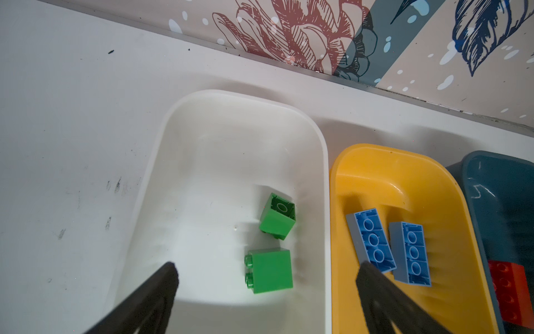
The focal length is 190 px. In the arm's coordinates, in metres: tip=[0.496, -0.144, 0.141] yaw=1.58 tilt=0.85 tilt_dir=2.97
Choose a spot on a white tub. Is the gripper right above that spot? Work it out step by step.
White tub: at (244, 99)
Spot straight below the gripper: (241, 254)
Error right in the picture: about -0.008 m
Error up in the picture: about 0.144 m
Picture right, in the arm's axes = (cos(yaw), sin(yaw)) = (cos(1.58), sin(1.58)) = (-0.009, 1.000)
Picture up, in the arm's axes = (-sin(yaw), cos(yaw)) = (-1.000, -0.009)
Move = error right * picture right + error up * picture up = -0.008 * (-0.009, 1.000) + 0.144 * (-1.000, -0.009) = (-0.144, -0.009) m
Goal = tip + move = (0.496, -0.144) + (-0.144, -0.009) = (0.352, -0.153) m
Length of the move = sqrt((-0.144)^2 + (-0.009)^2) = 0.144 m
Lined up (within 0.02 m)? 0.144 >= 0.02, so no
